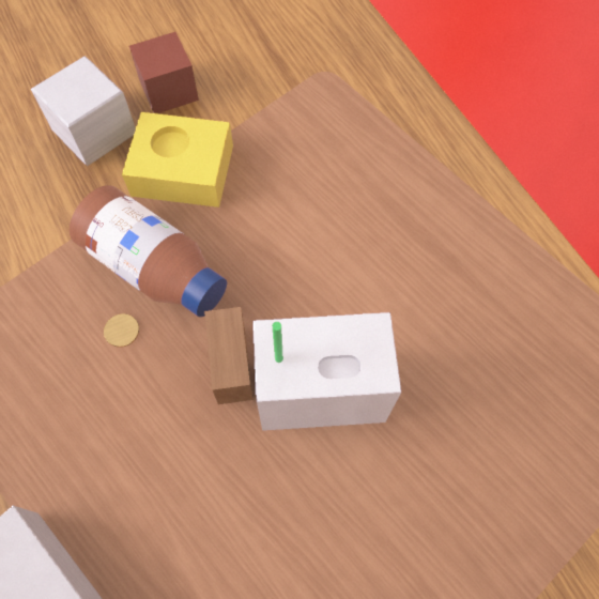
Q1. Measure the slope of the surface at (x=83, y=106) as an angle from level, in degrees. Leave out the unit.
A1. 1

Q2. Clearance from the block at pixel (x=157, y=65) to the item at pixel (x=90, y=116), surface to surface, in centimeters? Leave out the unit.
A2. 2

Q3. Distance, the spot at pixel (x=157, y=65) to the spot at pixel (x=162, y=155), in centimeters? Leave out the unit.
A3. 7

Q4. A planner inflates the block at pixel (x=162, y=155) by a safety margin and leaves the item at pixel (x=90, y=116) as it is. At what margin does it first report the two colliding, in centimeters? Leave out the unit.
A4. 1

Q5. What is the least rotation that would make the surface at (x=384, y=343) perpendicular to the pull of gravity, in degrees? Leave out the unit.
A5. 0

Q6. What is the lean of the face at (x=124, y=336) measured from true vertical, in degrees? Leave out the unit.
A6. 90

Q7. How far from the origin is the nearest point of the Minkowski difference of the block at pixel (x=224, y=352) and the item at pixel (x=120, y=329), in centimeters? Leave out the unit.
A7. 5

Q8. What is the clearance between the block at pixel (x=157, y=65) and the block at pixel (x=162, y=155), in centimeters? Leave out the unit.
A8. 2

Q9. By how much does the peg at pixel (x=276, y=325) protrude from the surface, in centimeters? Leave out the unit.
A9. 5

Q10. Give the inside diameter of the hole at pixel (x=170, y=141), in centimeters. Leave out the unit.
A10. 3

